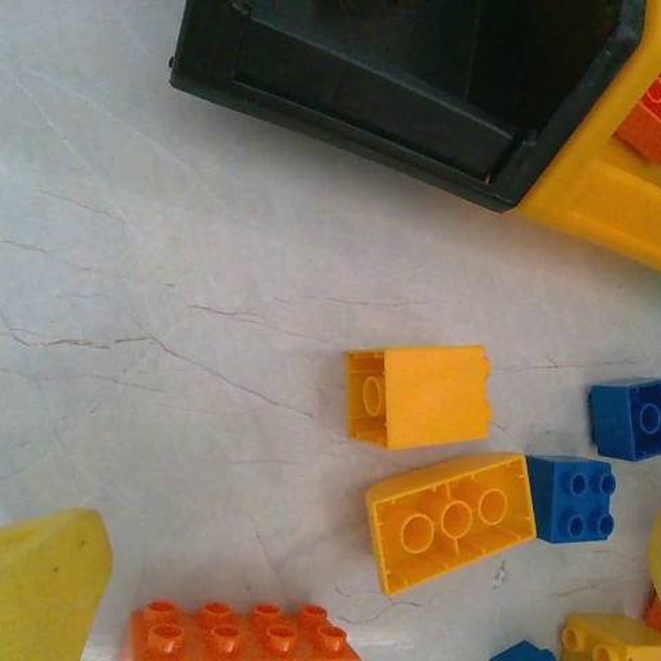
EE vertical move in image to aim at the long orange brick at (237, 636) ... down
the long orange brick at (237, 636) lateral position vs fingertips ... 38 millimeters to the left
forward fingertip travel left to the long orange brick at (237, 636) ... 28 millimeters
